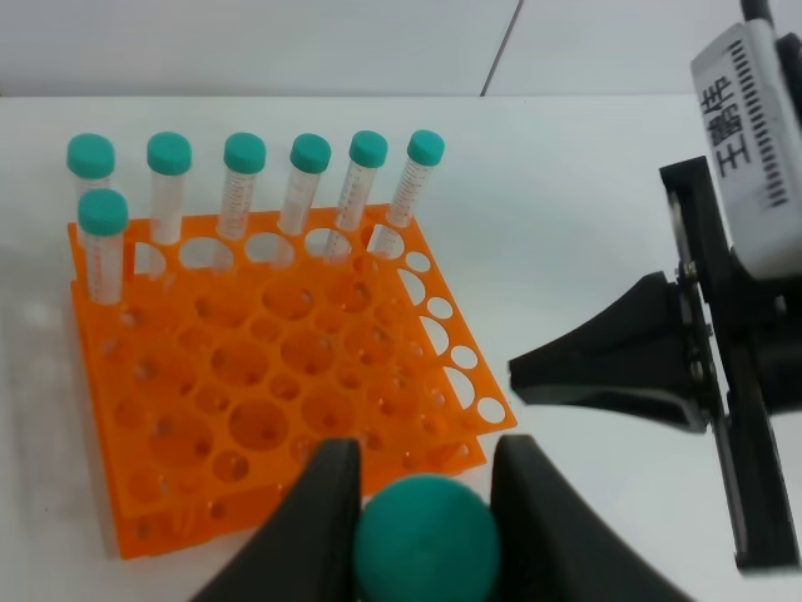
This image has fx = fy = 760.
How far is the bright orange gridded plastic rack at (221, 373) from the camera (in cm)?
41.2
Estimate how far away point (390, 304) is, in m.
0.458
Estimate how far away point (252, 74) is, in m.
0.596
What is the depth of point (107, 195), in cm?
34.1
